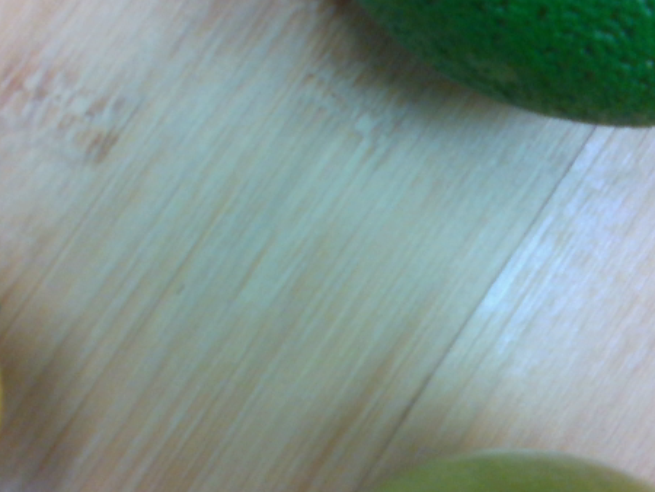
<question>how far is it the spot at pixel (278, 354) to the tray floor @ (248, 254)
Tell me briefly.</question>
<answer>Roughly 1.8 centimeters in a straight line.</answer>
<question>How far does the camera sit from the tray floor @ (248, 254)? Tell me briefly.</question>
<answer>It's 14.4 centimeters away.</answer>
<question>Give the 3D distance separating the spot at pixel (165, 217) and the spot at pixel (348, 270). Tell me briefly.</question>
<answer>Roughly 3.2 centimeters in a straight line.</answer>
